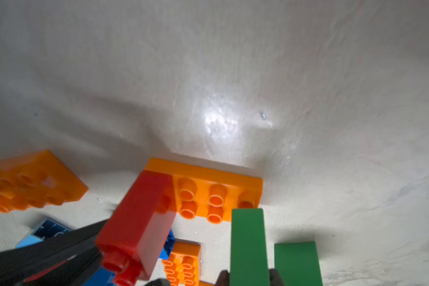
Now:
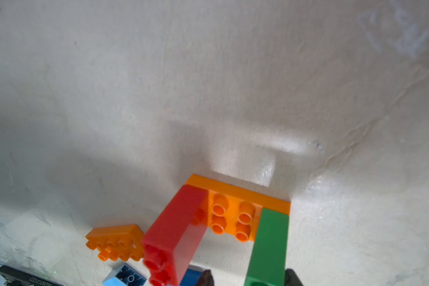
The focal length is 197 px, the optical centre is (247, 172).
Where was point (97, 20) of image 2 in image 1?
out of view
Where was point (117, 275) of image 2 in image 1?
[36, 233]
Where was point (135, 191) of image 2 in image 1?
[31, 82]
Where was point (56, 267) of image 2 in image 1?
out of view
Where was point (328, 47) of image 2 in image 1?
out of view
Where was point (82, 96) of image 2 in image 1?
out of view
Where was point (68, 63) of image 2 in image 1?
out of view
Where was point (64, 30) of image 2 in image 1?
out of view
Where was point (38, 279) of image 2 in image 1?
out of view
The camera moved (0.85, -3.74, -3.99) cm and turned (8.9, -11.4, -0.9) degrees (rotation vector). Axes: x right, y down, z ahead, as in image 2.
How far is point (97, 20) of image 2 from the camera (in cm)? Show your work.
Same point in image 1: out of view, so can't triangulate
Depth ≈ 9.1 cm
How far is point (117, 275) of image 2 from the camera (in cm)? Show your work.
Same point in image 1: (36, 233)
Lens distortion: small, but non-square pixels can throw off triangulation
Depth ≈ 21.8 cm
